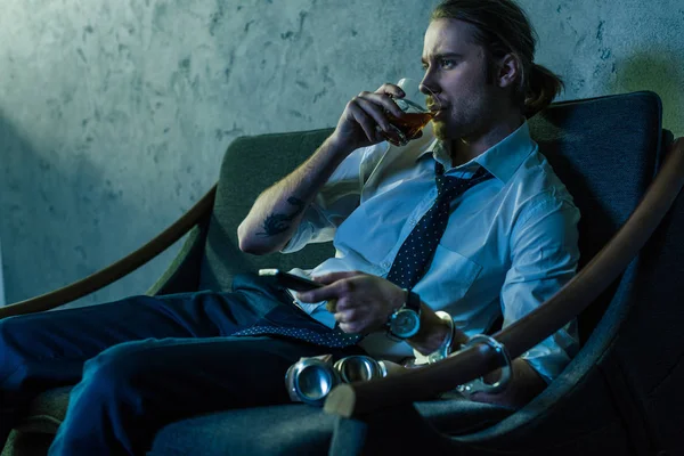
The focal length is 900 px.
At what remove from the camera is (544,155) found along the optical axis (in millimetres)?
1730

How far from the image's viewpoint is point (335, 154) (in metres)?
1.77

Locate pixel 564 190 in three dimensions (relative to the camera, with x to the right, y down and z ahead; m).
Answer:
(0.40, -0.07, 1.60)

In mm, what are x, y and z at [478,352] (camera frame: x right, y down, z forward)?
(176, 161, 1160)

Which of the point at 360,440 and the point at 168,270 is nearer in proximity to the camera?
the point at 360,440

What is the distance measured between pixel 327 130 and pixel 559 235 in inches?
30.7

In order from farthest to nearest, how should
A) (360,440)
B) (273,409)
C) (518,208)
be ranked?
(518,208), (273,409), (360,440)

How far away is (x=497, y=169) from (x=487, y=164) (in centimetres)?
2

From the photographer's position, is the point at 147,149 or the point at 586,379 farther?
the point at 147,149

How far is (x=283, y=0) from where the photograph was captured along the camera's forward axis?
2576 millimetres

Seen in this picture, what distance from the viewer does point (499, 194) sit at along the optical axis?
1628mm

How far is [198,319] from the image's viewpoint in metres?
1.81

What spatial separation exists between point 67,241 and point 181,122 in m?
0.83

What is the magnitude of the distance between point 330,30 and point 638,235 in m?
1.29

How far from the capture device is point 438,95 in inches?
67.7

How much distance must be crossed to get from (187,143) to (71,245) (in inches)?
32.0

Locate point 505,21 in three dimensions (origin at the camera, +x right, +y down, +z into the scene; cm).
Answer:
(32, -40, 173)

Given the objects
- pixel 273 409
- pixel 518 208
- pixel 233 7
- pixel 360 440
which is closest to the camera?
pixel 360 440

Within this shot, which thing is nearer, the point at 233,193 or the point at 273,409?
the point at 273,409

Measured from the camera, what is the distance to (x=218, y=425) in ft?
4.06

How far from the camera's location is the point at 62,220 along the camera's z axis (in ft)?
11.4

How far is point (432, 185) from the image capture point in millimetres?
1758

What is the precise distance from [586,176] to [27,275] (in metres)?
2.65
